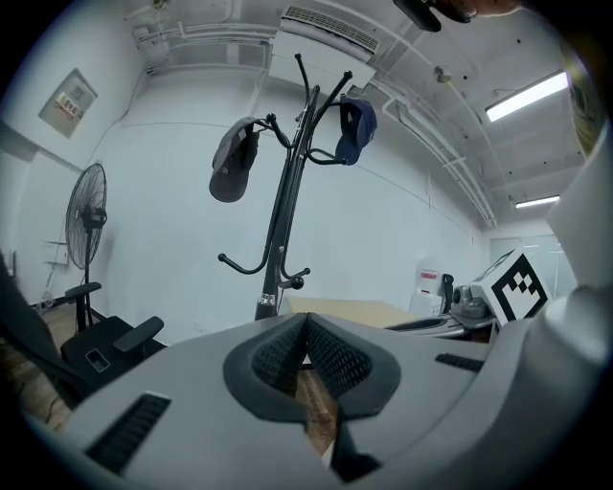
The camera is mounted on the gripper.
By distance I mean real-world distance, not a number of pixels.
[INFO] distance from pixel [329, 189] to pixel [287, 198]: 1.14 m
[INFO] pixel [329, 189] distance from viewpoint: 1.37 m
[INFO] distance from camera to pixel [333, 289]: 1.32 m
